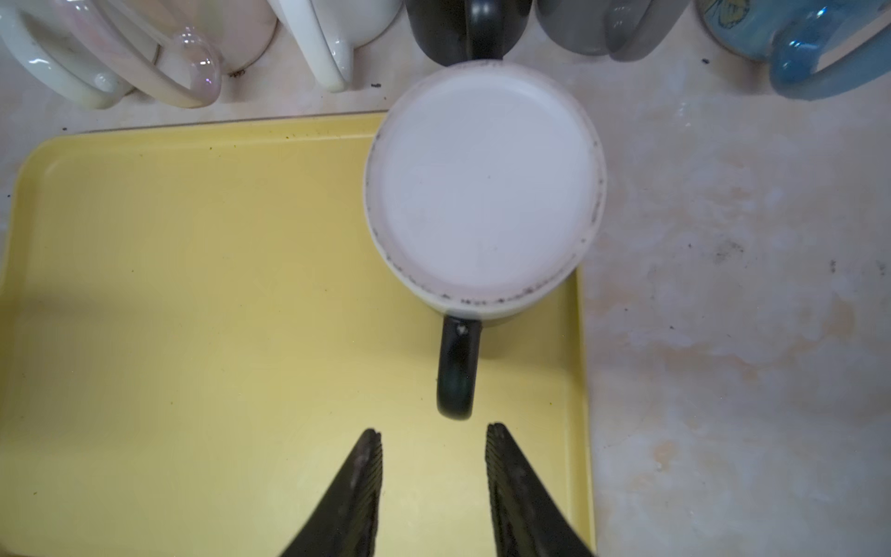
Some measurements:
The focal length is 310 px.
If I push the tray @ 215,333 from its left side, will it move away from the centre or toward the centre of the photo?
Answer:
Toward the centre
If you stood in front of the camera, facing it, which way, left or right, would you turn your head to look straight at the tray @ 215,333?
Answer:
Right
